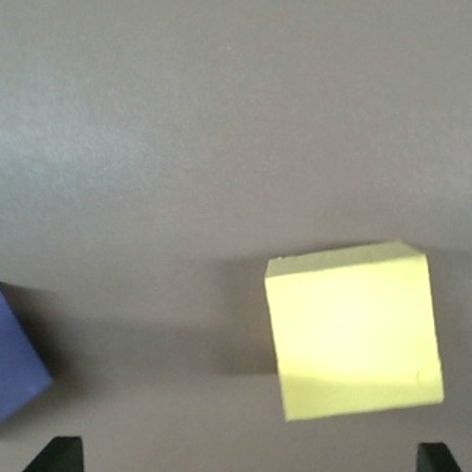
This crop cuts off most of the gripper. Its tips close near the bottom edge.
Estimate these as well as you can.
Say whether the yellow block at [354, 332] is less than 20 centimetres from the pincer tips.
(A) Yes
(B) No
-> A
